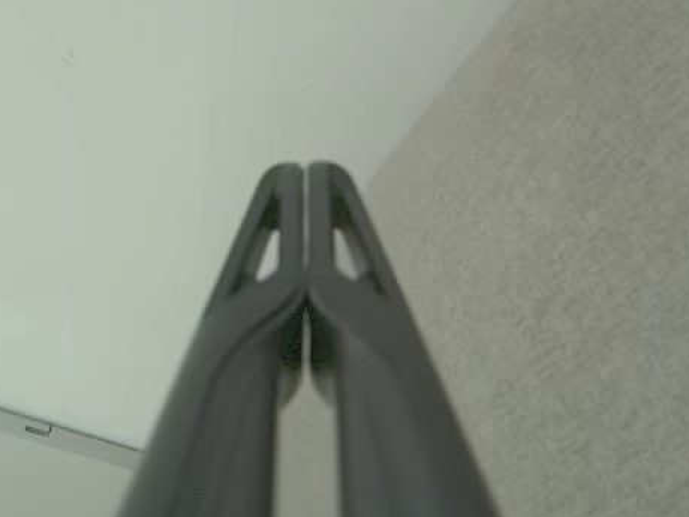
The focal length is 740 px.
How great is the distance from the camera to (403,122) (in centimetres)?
72.7

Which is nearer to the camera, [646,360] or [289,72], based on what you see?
[646,360]

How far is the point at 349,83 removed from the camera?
697 mm

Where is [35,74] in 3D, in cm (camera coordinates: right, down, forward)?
(-30.8, -18.2, 68.9)

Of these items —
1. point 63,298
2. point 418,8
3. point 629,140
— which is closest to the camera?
point 629,140

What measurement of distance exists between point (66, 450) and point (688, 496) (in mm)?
1119

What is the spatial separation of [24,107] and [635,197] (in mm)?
640

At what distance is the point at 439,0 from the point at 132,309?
554 millimetres

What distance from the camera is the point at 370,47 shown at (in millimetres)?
668

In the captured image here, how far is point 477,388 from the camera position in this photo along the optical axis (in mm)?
301

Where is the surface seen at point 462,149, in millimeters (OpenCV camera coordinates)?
(63, -60, 394)

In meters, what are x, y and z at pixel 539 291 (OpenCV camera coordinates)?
(0.074, 0.011, 0.287)

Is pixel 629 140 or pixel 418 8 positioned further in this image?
pixel 418 8

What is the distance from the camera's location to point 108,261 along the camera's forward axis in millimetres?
874

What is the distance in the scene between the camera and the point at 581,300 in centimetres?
26.6

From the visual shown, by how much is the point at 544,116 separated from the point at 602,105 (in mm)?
39

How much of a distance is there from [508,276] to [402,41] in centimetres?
41.2

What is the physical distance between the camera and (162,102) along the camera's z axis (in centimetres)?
71.2

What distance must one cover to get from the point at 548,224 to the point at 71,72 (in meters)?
0.55

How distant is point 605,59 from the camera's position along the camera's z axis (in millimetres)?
303

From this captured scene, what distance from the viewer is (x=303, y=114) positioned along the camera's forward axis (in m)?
0.72

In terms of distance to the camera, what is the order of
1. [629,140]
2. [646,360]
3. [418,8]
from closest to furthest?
[646,360], [629,140], [418,8]

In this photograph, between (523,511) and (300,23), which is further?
(300,23)
